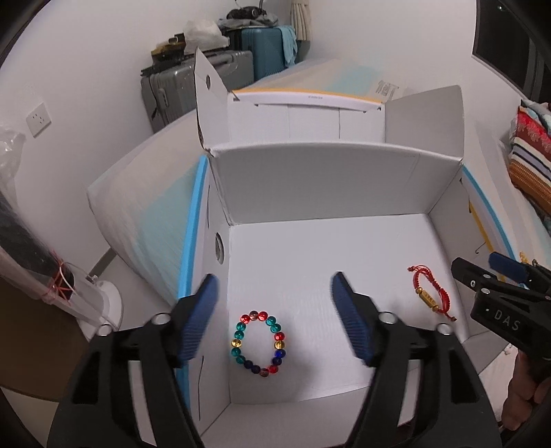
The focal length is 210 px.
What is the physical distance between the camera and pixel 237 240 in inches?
10.47

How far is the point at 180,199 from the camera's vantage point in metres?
0.298

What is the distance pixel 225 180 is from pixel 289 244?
4.38 inches

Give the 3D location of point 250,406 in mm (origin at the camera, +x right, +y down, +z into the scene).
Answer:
(-23, 178, 153)

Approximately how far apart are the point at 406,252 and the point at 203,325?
10.86 inches

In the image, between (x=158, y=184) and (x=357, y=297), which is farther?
(x=158, y=184)

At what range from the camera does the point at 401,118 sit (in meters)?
0.332

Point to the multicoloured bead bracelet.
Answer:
[257,343]

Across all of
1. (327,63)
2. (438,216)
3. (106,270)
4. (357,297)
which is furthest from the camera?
(327,63)

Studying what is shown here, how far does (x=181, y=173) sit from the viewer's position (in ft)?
1.072

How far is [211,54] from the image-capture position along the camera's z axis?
0.615m

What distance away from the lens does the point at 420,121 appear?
0.908 ft

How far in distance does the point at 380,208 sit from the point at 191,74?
2.283ft

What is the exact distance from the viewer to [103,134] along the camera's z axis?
564 mm

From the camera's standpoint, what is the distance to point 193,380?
9.3 cm

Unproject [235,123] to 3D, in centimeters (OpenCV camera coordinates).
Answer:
(-7.4, -20.1, 37.3)

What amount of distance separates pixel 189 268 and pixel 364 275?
7.98 inches

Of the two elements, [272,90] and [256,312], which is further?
[272,90]
